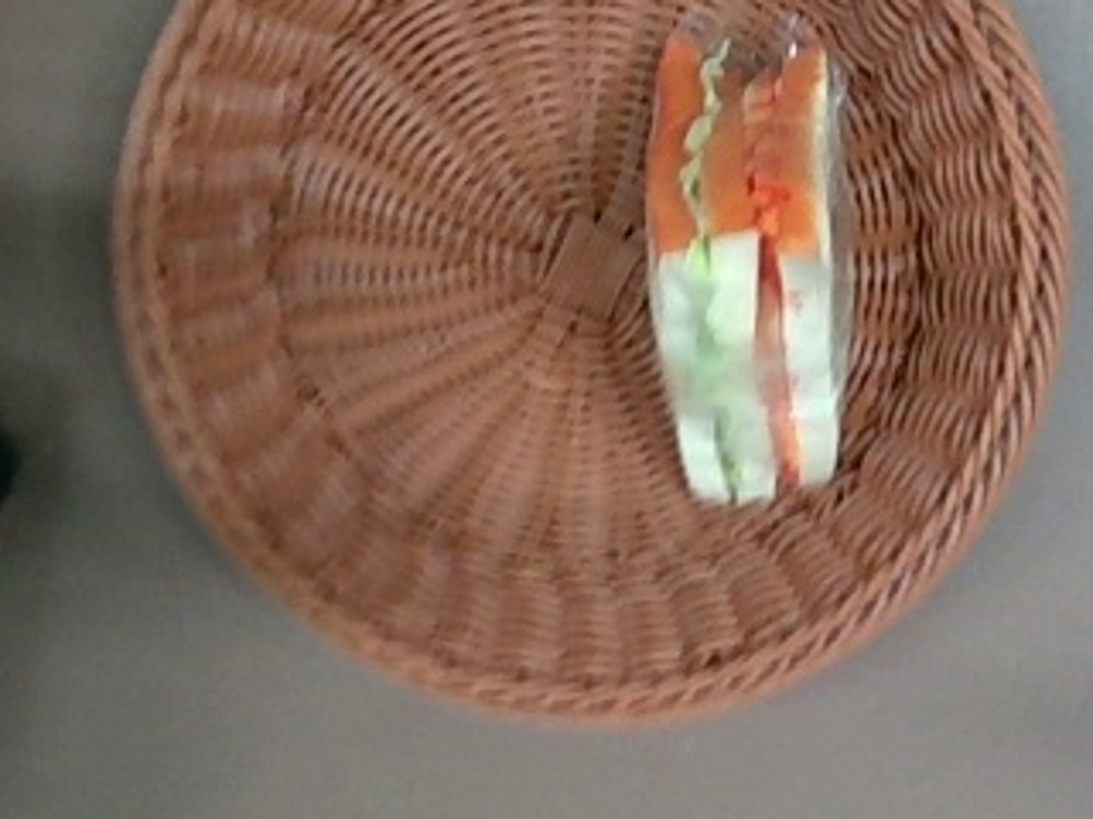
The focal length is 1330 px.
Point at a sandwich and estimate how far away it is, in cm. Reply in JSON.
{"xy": [746, 264], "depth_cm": 33.8}
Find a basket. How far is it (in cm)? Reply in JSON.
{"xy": [315, 349], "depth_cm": 45.7}
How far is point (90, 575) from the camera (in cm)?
49.2
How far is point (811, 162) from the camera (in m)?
0.353
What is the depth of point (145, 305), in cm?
41.1
